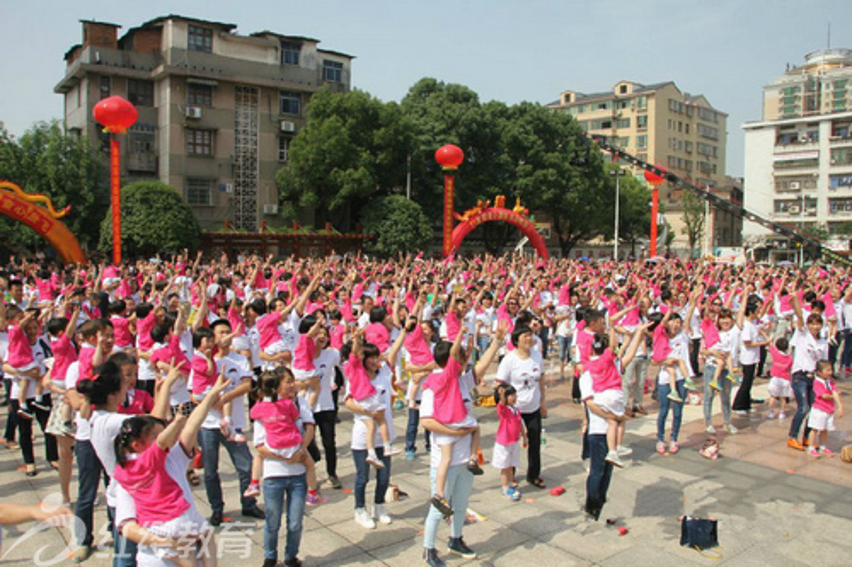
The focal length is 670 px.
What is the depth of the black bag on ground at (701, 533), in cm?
534.2
